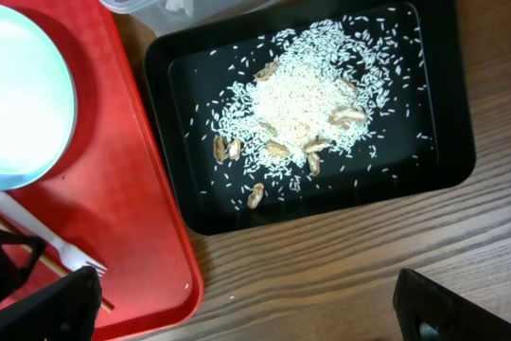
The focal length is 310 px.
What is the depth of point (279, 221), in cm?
29.3
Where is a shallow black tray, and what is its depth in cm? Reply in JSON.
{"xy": [187, 76], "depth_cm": 30.9}
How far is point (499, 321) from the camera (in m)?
0.062
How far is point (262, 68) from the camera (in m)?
0.302
